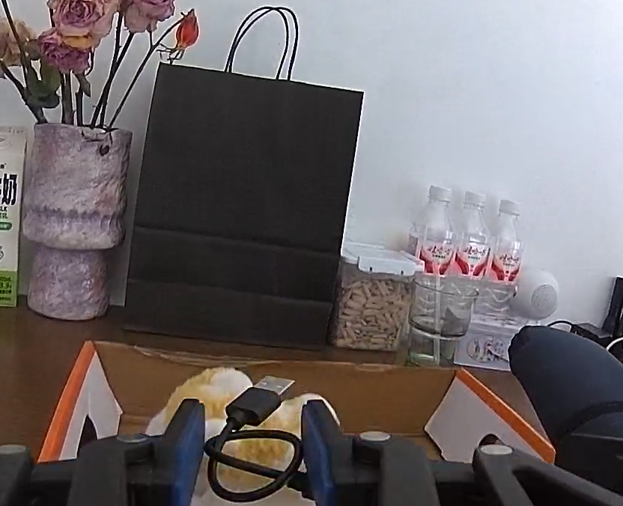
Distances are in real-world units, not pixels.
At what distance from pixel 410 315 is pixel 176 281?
11.88 inches

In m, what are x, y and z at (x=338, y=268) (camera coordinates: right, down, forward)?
(0.034, 0.019, 0.705)

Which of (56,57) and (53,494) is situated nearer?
(53,494)

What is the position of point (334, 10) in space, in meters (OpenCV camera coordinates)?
(0.038, -0.342, 0.738)

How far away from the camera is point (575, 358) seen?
224mm

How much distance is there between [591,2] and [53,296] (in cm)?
95.5

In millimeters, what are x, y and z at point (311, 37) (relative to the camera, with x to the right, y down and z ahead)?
(5, -300, 739)

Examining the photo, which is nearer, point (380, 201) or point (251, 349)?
point (251, 349)

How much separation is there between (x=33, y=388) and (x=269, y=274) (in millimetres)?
314

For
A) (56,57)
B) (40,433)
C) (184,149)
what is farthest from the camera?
(184,149)

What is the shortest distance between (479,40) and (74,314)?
0.69 metres

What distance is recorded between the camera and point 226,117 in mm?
643

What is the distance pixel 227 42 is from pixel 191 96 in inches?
5.38

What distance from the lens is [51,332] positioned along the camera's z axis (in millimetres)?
594

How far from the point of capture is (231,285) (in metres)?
0.67

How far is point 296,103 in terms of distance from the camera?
2.139 feet

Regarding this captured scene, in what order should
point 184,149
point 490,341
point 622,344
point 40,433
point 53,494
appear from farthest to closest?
point 622,344 → point 490,341 → point 184,149 → point 40,433 → point 53,494

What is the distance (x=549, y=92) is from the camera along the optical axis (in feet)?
2.70

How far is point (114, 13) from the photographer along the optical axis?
0.53 m

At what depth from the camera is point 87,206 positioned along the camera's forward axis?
0.62m

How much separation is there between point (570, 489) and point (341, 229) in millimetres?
603

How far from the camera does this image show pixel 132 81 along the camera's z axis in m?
0.69

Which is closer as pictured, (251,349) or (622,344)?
(251,349)
